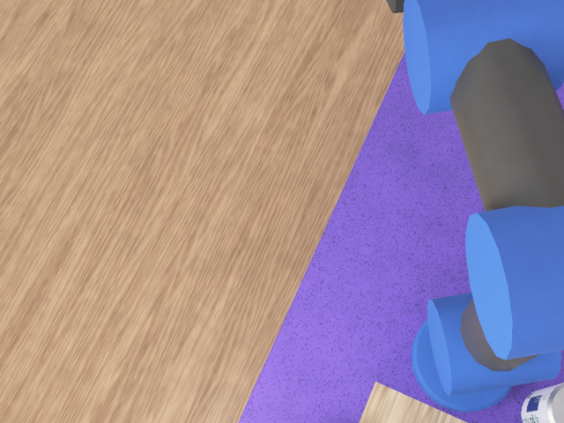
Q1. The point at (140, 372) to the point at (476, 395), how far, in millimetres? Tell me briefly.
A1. roughly 1024 mm

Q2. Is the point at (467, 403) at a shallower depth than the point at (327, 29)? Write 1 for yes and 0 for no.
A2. 1

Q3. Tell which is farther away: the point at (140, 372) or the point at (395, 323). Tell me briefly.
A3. The point at (140, 372) is farther.

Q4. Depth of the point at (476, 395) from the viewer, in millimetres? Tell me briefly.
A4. Roughly 803 mm from the viewpoint.

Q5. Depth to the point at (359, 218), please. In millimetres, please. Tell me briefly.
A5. Close to 930 mm.

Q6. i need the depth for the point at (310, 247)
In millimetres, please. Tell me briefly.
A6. 1694 mm or so.

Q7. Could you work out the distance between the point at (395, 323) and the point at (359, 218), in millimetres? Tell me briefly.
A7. Straight line: 157 mm.

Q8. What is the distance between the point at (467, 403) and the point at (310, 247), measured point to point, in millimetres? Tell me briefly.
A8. My estimate is 918 mm.

